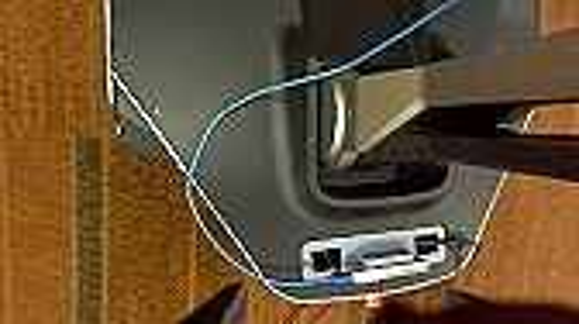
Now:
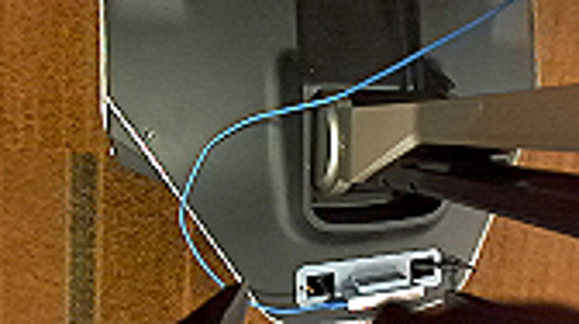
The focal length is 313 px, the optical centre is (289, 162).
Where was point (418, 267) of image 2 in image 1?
[423, 243]
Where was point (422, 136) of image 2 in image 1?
[428, 99]
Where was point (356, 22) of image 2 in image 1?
out of view
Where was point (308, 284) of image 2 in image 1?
[313, 260]
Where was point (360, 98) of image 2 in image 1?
[365, 70]
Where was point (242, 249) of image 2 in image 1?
[250, 225]
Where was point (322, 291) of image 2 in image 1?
[328, 266]
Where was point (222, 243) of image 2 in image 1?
[229, 218]
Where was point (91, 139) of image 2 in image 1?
[94, 122]
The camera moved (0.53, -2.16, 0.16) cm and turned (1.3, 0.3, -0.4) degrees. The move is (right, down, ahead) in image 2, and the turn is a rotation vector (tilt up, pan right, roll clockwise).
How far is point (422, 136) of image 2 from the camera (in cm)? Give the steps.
In image 1: (428, 99)
Lens distortion: small
Without the rotation = (428, 99) rotated by (-1.3, -0.3, 0.4) degrees = (426, 107)
Disparity in y = 107 − 136 = -29 px
Pixels from centre = 107 − 162 = -55 px
Depth = (focal length × move down − pixels from centre × move ahead) / disparity = (313 × (-2.16) − (-55) × 0.16) / (-29) = (-676.08 − (-8.8)) / (-29) = -667.28 / (-29) = 23.0 cm
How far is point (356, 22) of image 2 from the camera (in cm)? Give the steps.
In image 1: out of view, so can't triangulate
Depth by eye ≈ 46.1 cm
